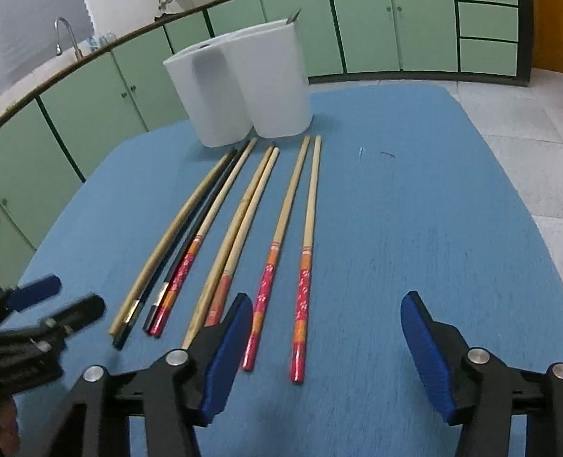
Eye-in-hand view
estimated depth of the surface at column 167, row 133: 46 cm
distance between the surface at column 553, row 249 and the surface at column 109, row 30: 273 cm
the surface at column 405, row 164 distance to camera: 24 cm
